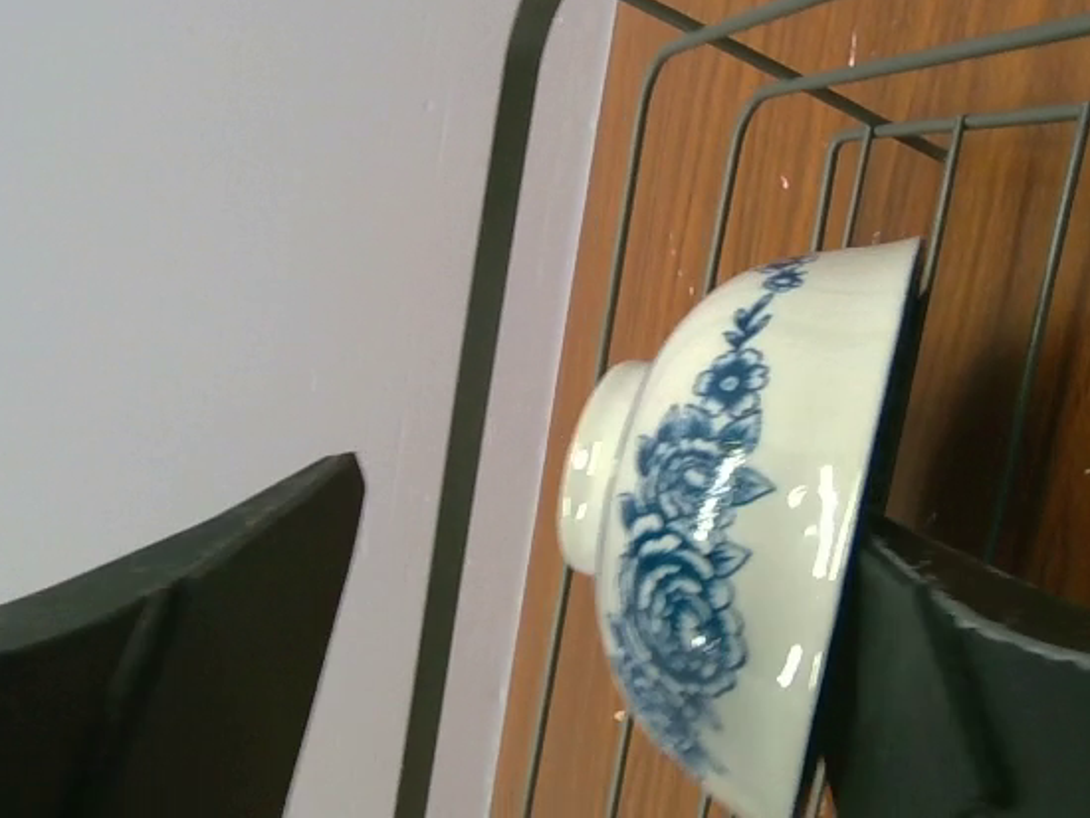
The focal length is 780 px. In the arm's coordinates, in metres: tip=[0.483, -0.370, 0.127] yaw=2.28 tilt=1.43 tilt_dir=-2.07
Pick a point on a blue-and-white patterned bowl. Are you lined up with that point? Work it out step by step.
Blue-and-white patterned bowl: at (716, 476)
Spot straight below the gripper: (579, 477)
Offset right in the image ≈ 0.043 m
Offset up in the image ≈ -0.007 m
Image right, in the arm's axes = (cos(yaw), sin(yaw)) = (cos(2.28), sin(2.28)) = (-0.651, 0.759)
Image up, in the arm's axes = (-sin(yaw), cos(yaw)) = (-0.759, -0.651)
Move = offset right × image right + offset up × image up = 0.043 × (-0.651, 0.759) + (-0.007) × (-0.759, -0.651) = (-0.023, 0.037) m
Target = tip + move = (0.483, -0.370) + (-0.023, 0.037) = (0.460, -0.333) m
Distance to move = √((-0.023)² + 0.037²) = 0.044 m
Lined up (within 0.02 m)? 0.044 ≥ 0.02, so no
